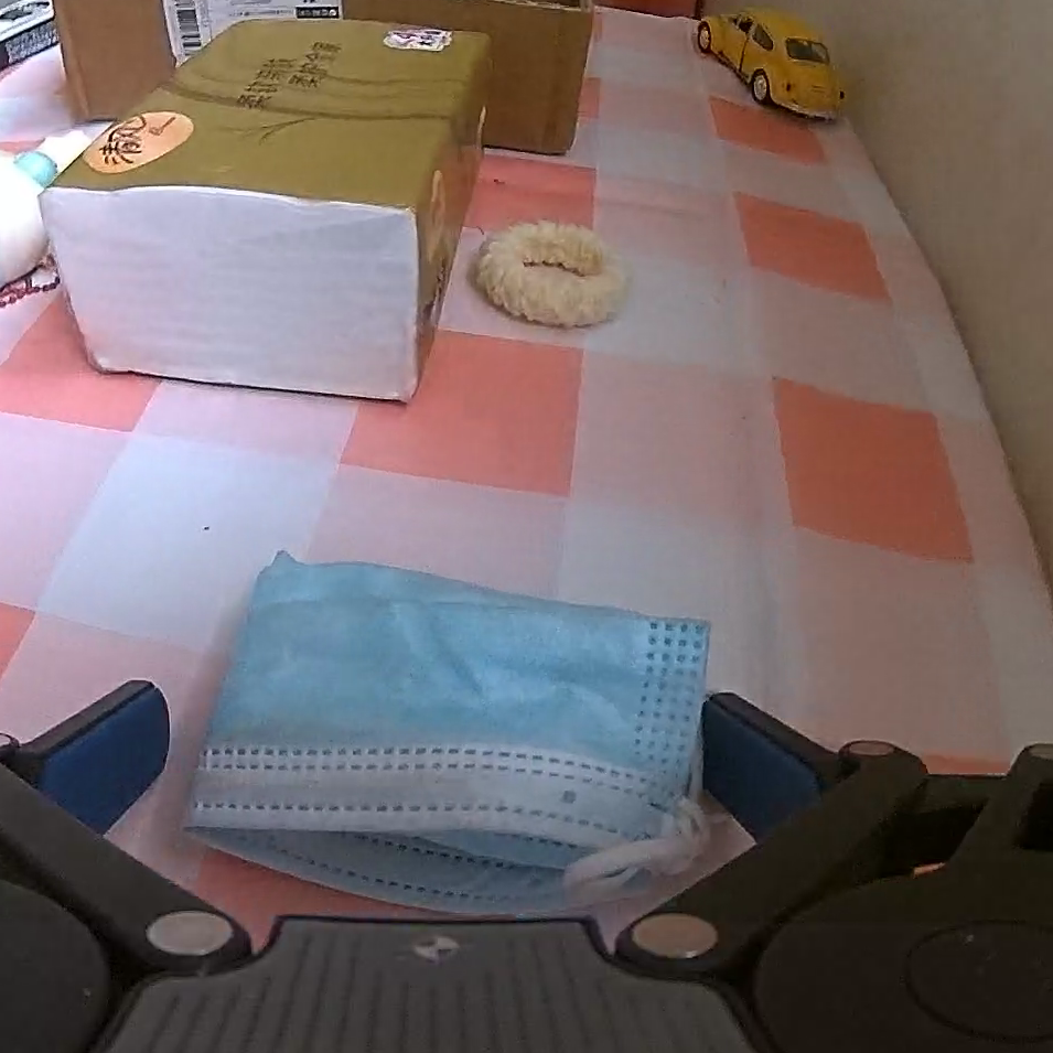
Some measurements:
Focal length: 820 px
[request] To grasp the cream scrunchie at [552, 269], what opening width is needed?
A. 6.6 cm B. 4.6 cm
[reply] B. 4.6 cm
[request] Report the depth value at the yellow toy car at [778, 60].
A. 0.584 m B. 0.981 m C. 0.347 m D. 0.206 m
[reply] C. 0.347 m
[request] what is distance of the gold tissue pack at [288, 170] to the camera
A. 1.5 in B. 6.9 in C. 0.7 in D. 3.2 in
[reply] B. 6.9 in
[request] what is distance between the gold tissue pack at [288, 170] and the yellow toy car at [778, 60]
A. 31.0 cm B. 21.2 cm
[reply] A. 31.0 cm
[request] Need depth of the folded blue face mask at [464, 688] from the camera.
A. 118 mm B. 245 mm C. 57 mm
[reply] A. 118 mm
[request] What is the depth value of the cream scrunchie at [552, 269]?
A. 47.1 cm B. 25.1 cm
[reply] B. 25.1 cm
